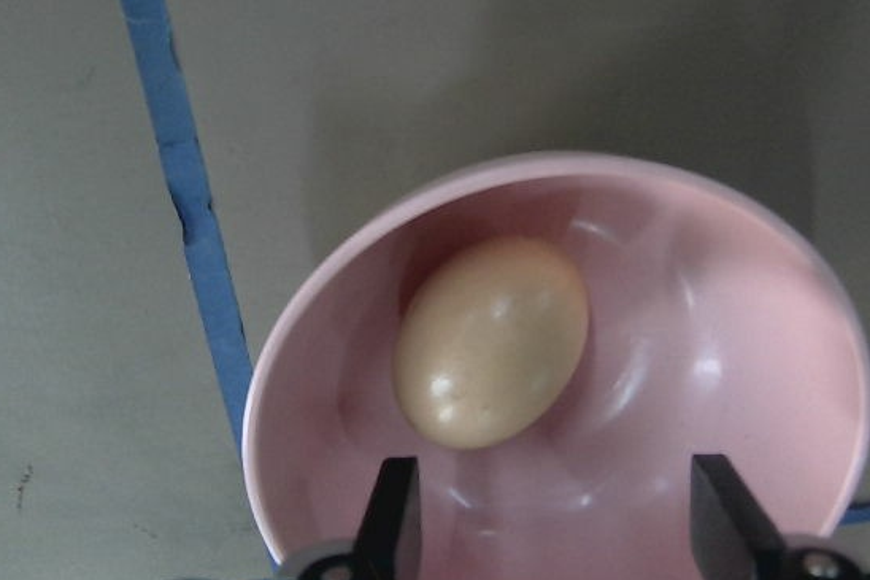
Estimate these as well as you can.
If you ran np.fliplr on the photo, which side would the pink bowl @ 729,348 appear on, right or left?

Left

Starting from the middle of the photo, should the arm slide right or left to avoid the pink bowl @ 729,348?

Left

